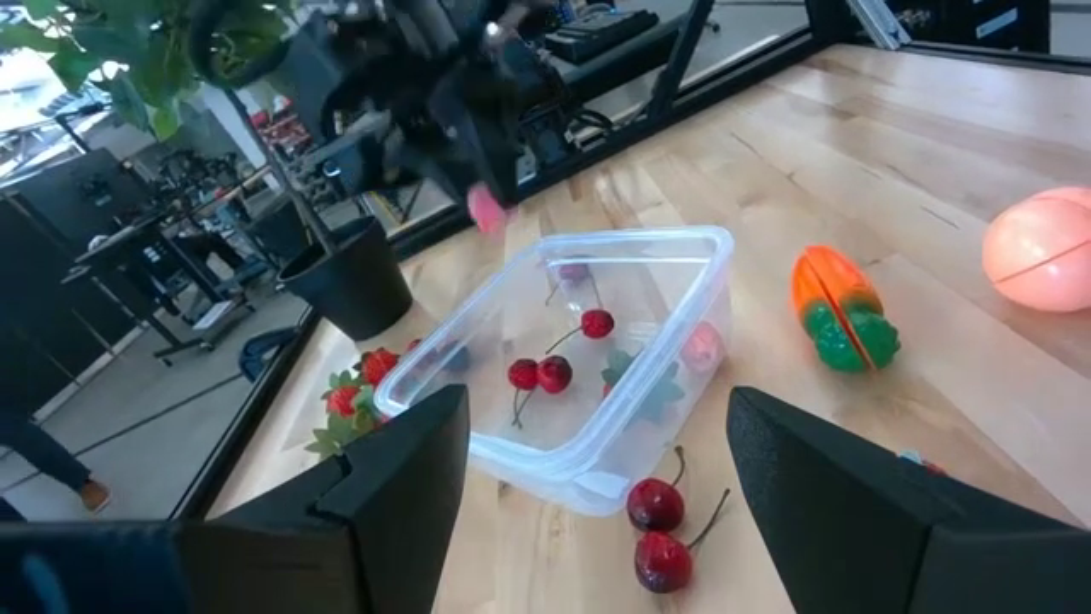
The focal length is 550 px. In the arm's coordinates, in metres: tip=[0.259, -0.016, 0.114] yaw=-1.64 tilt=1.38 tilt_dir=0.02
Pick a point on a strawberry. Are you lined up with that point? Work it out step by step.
Strawberry: at (372, 360)
Spot straight below the gripper: below the picture
Offset right in the picture ≈ -0.235 m
Offset up in the picture ≈ 0.287 m
Picture right, in the arm's axes = (cos(yaw), sin(yaw)) = (cos(-1.64), sin(-1.64)) = (-0.069, -0.998)
Picture up, in the arm's axes = (-sin(yaw), cos(yaw)) = (0.998, -0.069)
Move = offset right × picture right + offset up × picture up = -0.235 × (-0.069, -0.998) + 0.287 × (0.998, -0.069) = (0.303, 0.215) m
Goal = tip + move = (0.259, -0.016) + (0.303, 0.215) = (0.562, 0.199) m
Distance to move = √(0.303² + 0.215²) = 0.372 m
Lined up (within 0.02 m)? 0.372 ≥ 0.02, so no
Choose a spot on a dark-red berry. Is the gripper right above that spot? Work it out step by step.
Dark-red berry: at (554, 369)
Spot straight below the gripper: below the picture
Offset right in the picture ≈ -0.069 m
Offset up in the picture ≈ 0.192 m
Picture right, in the arm's axes = (cos(yaw), sin(yaw)) = (cos(-1.64), sin(-1.64)) = (-0.069, -0.998)
Picture up, in the arm's axes = (-sin(yaw), cos(yaw)) = (0.998, -0.069)
Move = offset right × picture right + offset up × picture up = -0.069 × (-0.069, -0.998) + 0.192 × (0.998, -0.069) = (0.196, 0.056) m
Goal = tip + move = (0.259, -0.016) + (0.196, 0.056) = (0.455, 0.040) m
Distance to move = √(0.196² + 0.056²) = 0.204 m
Lined up (within 0.02 m)? 0.204 ≥ 0.02, so no
